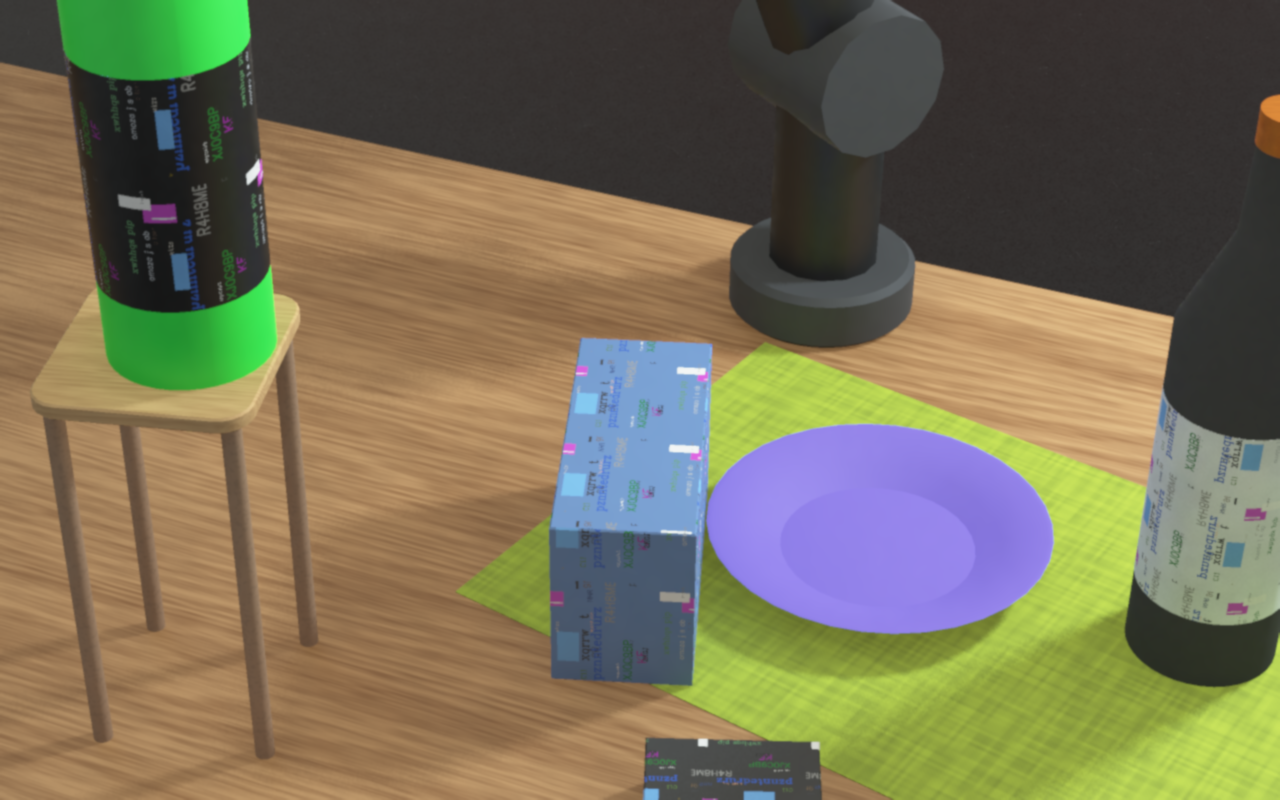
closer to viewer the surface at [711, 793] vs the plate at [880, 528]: the surface at [711, 793]
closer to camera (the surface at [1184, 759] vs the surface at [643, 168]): the surface at [1184, 759]
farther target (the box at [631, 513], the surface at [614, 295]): the surface at [614, 295]
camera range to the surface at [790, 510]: 1.3 m
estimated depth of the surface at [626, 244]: 1.5 m
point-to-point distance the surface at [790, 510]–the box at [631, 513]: 0.2 m
